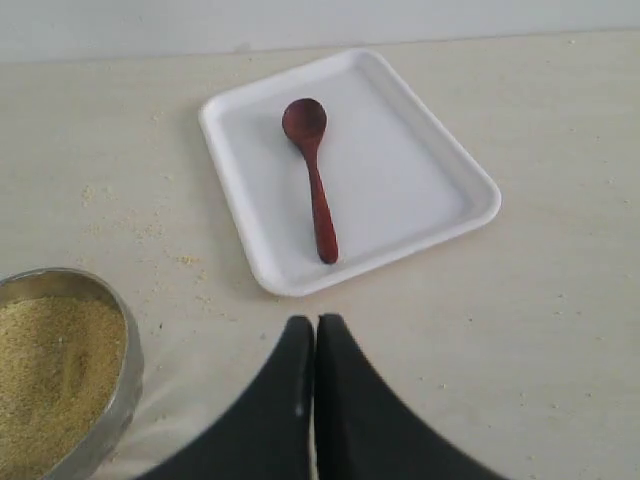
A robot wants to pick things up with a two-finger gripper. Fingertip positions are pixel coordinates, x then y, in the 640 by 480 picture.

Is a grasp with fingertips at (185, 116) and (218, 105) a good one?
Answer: No

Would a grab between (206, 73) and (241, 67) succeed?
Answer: No

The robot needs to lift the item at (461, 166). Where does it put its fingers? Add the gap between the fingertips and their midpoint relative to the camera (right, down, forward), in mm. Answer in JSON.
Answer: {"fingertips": [[212, 197], [250, 184]], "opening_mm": 34, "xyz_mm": [-74, -25, 426]}

